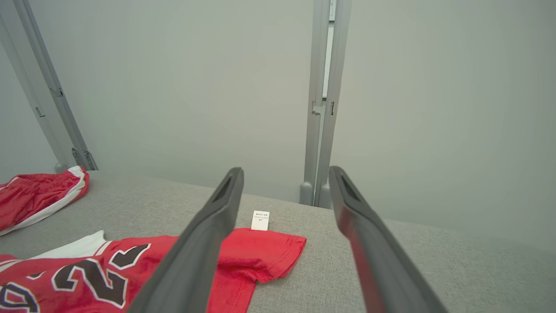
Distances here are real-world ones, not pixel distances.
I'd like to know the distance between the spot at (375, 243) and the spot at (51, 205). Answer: 54.0 centimetres
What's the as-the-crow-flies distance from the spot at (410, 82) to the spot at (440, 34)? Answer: 11.0 centimetres
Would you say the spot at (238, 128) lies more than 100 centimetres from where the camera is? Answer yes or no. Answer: No
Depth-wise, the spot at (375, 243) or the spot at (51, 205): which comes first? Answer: The spot at (375, 243)
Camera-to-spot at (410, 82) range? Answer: 50.5 centimetres
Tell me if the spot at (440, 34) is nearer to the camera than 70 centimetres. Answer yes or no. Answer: Yes
